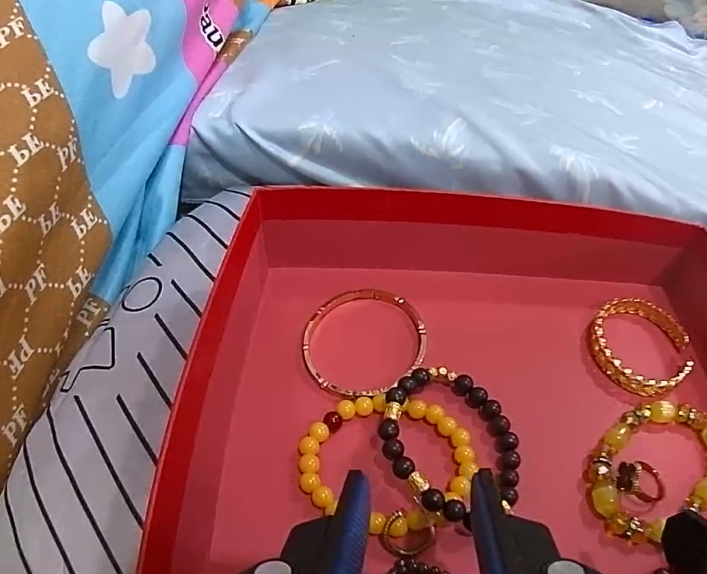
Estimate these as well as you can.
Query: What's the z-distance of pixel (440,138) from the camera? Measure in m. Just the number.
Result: 0.293
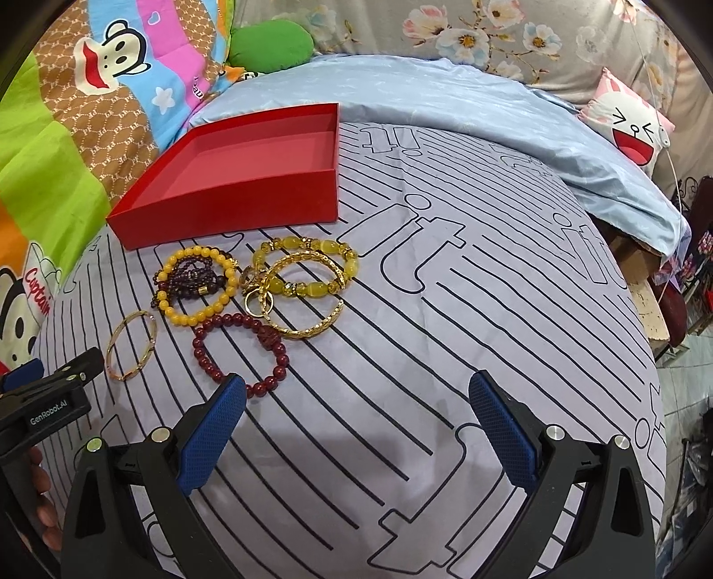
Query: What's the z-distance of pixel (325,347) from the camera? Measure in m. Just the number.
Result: 0.166
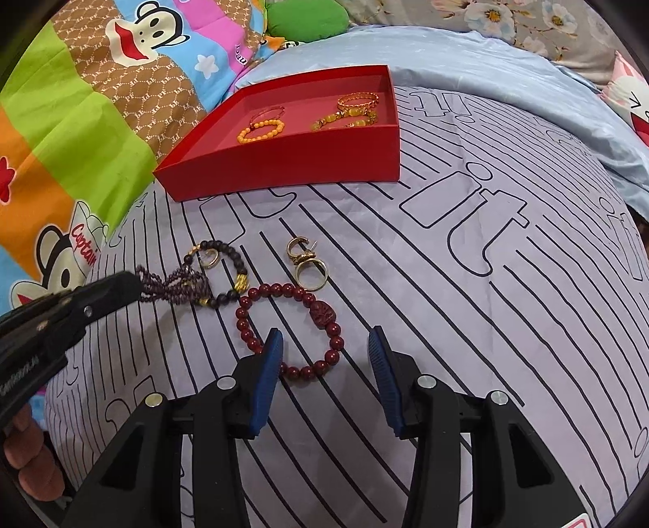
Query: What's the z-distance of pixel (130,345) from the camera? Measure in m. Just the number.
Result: 0.160
